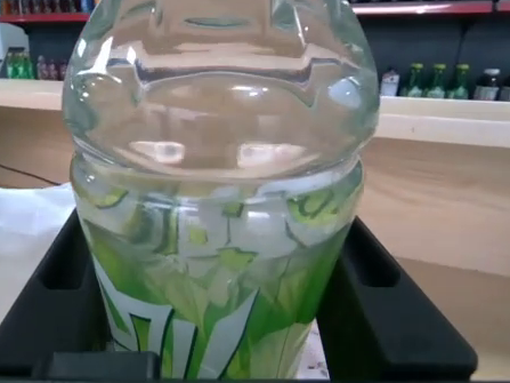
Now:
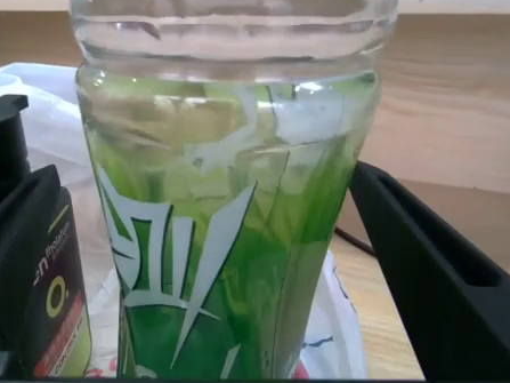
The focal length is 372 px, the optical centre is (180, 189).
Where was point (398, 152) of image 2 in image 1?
[404, 235]
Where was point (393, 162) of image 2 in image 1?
[399, 243]
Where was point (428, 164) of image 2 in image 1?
[432, 246]
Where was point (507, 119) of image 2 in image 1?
[501, 211]
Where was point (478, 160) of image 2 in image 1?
[478, 245]
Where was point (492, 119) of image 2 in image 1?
[487, 210]
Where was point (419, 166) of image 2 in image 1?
[424, 248]
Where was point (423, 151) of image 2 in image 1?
[427, 235]
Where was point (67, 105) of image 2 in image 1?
hidden
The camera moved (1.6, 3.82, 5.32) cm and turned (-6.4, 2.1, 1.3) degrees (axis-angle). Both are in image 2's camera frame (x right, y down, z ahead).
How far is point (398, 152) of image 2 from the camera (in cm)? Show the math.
Match in image 1: (404, 235)
Lens distortion: small
With the camera's turn undone = (404, 235) rotated by (6.4, -2.1, -1.3) degrees = (385, 188)
Shift in y = 188 − 152 = 36 px
Pixels from centre = 188 − 189 = -1 px
Depth = (focal length × move down − pixels from centre × move ahead) ÷ shift = (372 × 3.82 − (-1) × 5.32) ÷ 36 = (1421.04 − (-5.32)) ÷ 36 = 1426.36 ÷ 36 = 39.6 cm
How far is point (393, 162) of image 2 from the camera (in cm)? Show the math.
Match in image 1: (399, 243)
Lens distortion: small
With the camera's turn undone = (399, 243) rotated by (6.4, -2.1, -1.3) degrees = (380, 196)
Shift in y = 196 − 162 = 34 px
Pixels from centre = 196 − 189 = 7 px
Depth = (focal length × move down − pixels from centre × move ahead) ÷ shift = (372 × 3.82 − 7 × 5.32) ÷ 34 = (1421.04 − 37.24) ÷ 34 = 1383.8 ÷ 34 = 40.7 cm
